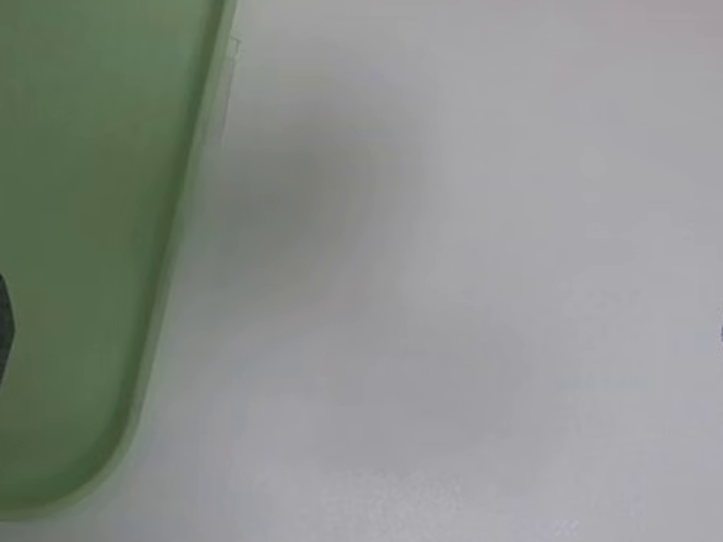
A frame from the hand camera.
depth to the point at (700, 244) = 284mm.
lens-to-point at (51, 128) distance = 253mm.
the point at (654, 154) distance to camera = 284mm.
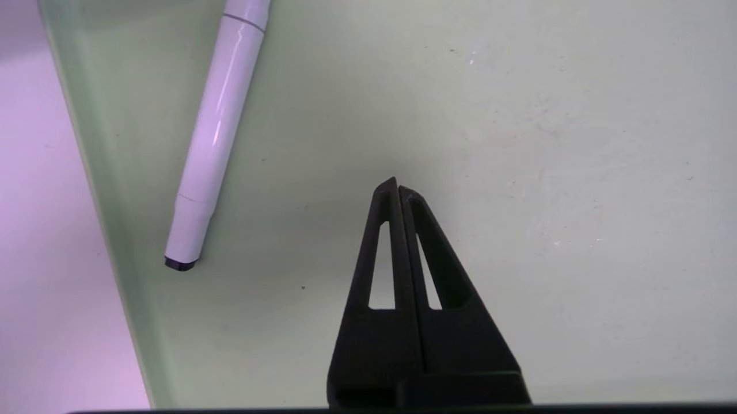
depth to the point at (39, 321) = 207mm.
lens-to-point at (441, 157) distance = 167mm.
the point at (145, 290) distance to camera = 195mm.
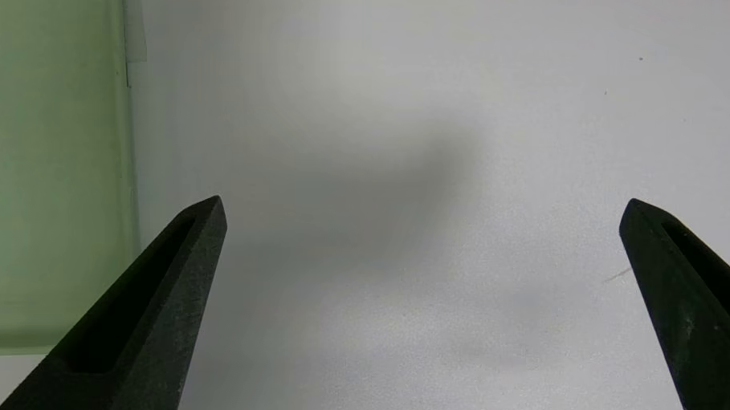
depth to the point at (626, 303) = 213mm.
lens-to-point at (389, 61) distance = 211mm.
the point at (44, 185) distance to camera = 206mm.
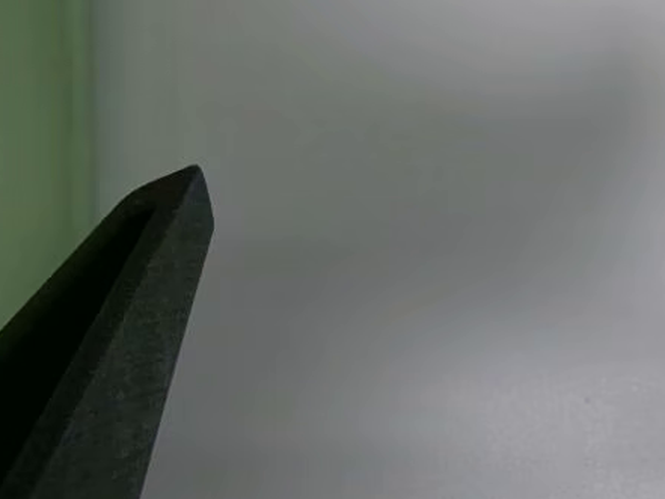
depth to the point at (459, 406) = 211mm.
lens-to-point at (172, 122) distance = 214mm.
the point at (288, 282) distance to camera = 214mm.
